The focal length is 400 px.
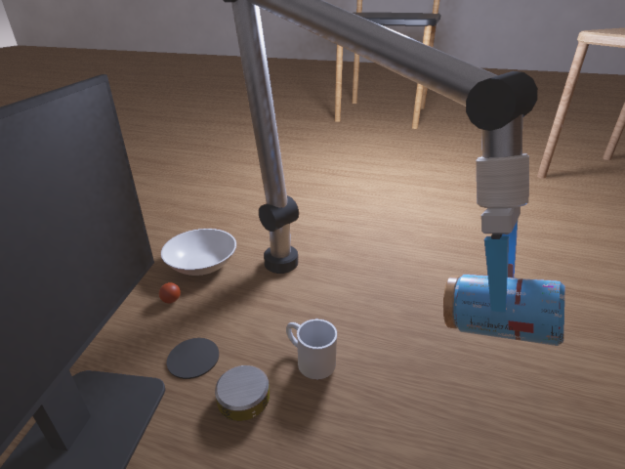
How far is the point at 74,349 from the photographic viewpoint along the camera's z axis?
56.0 centimetres

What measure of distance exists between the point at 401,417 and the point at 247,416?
0.24 metres

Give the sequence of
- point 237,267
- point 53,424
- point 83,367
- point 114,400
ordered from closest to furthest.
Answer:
point 53,424 → point 114,400 → point 83,367 → point 237,267

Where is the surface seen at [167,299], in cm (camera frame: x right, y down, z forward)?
(-30.1, 13.5, 83.6)

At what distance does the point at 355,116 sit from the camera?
2.08 m

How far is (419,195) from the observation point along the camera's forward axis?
51.03 inches

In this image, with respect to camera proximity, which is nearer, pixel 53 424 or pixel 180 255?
pixel 53 424

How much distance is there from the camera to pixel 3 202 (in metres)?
0.43

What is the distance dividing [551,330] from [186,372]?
56.7cm

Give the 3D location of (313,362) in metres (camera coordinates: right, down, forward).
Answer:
(0.002, 0.212, 0.670)

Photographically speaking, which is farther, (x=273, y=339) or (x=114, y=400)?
(x=273, y=339)

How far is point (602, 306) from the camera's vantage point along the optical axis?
848mm

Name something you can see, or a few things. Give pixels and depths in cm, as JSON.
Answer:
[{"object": "ball", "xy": [169, 292], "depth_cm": 83.4}, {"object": "jar", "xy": [520, 316], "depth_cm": 52.5}, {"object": "mug", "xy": [314, 357], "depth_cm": 66.3}, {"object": "can", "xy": [242, 393], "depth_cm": 62.8}]

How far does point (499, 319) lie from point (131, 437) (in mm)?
551

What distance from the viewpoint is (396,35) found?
564 mm

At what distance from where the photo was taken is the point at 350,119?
6.682 ft

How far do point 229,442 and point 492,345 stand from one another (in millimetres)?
499

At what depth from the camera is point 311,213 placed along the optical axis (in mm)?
1197
